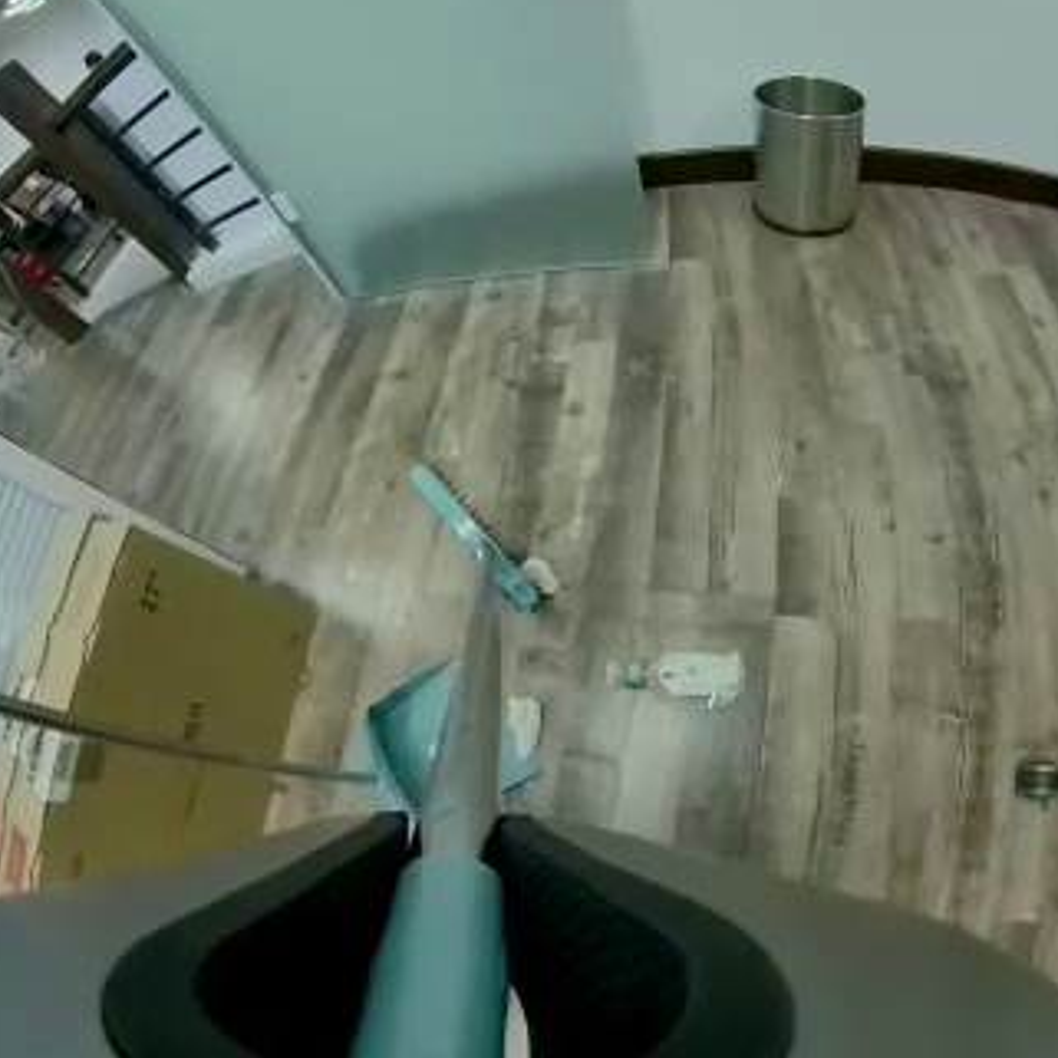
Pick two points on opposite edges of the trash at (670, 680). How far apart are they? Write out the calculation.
Actual span ~ 19.9 cm
Endpoints: (608, 680), (743, 680)
Span in pixels = 743 - 608 = 135 px
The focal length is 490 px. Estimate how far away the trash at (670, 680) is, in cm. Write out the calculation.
Depth = focal length * actual span / span in pixels = 490 * 19.9 / 135 = 72.2 cm
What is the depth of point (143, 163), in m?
1.432
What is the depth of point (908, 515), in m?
0.629
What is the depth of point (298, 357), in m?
1.378
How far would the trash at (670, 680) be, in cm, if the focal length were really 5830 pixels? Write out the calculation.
Depth = focal length * actual span / span in pixels = 5830 * 19.9 / 135 = 859.4 cm
